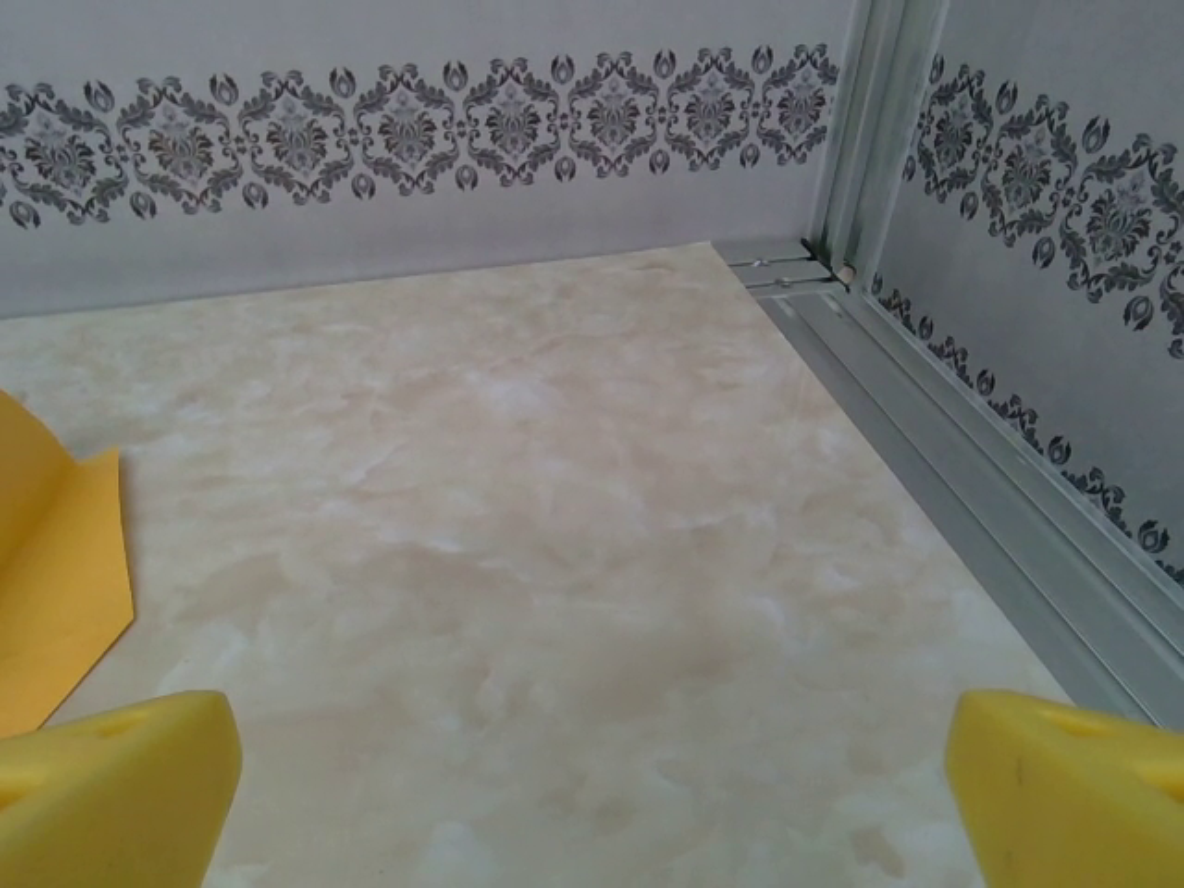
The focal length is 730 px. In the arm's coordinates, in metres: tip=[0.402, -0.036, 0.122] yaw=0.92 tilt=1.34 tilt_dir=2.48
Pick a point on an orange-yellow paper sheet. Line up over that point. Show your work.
Orange-yellow paper sheet: at (63, 559)
Going straight down, the gripper lands: below the picture
Error right in the picture ≈ -0.183 m
Error up in the picture ≈ 0.125 m
Picture right, in the arm's axes = (cos(yaw), sin(yaw)) = (cos(0.92), sin(0.92)) = (0.606, 0.796)
Picture up, in the arm's axes = (-sin(yaw), cos(yaw)) = (-0.796, 0.606)
Move = error right × picture right + error up × picture up = -0.183 × (0.606, 0.796) + 0.125 × (-0.796, 0.606) = (-0.210, -0.070) m
Target = tip + move = (0.402, -0.036) + (-0.210, -0.070) = (0.192, -0.106) m
Length of the move = √((-0.210)² + (-0.070)²) = 0.221 m
Lined up already (within 0.02 m)? 0.221 ≥ 0.02, so no
